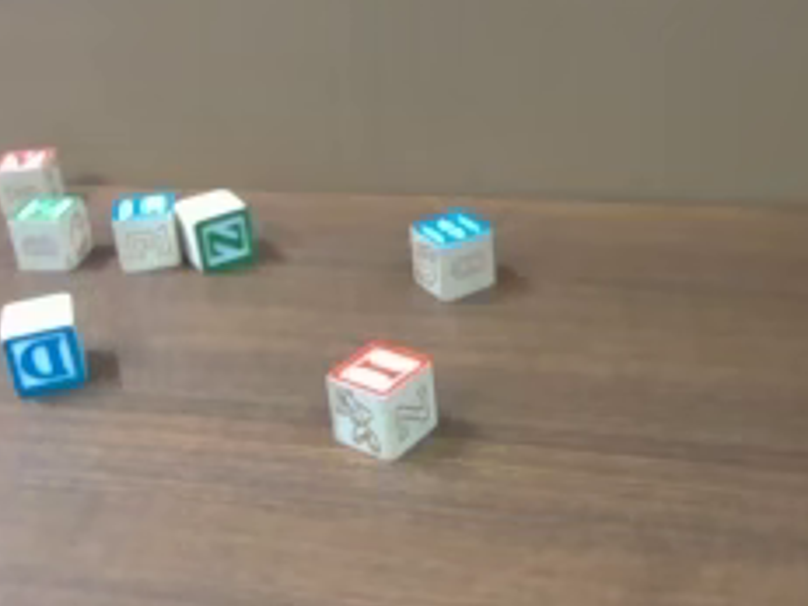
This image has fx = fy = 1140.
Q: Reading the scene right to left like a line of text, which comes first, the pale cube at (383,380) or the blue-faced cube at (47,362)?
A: The pale cube.
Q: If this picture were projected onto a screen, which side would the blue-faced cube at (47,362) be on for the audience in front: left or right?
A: Left.
